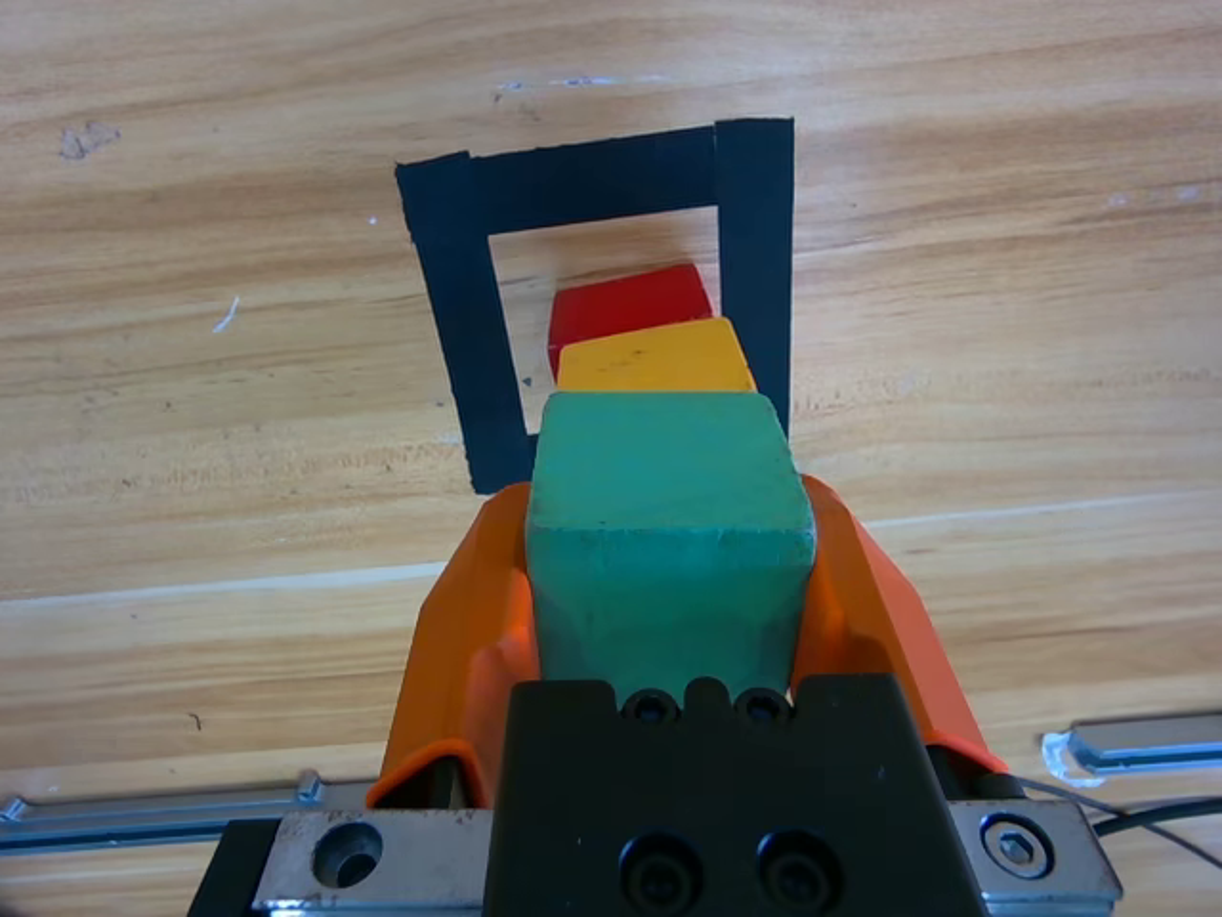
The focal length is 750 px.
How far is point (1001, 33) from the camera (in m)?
0.18
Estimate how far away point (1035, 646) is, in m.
0.29
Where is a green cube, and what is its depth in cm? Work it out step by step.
Location: (663, 537)
Edge pixels: (527, 547), (814, 547)
Size in pixels = 814 - 527 = 287 px
True size ≈ 4.1 cm
Depth = focal length · true size / size in pixels = 750 · 4.1 / 287 = 10.7 cm
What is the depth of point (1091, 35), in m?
0.18
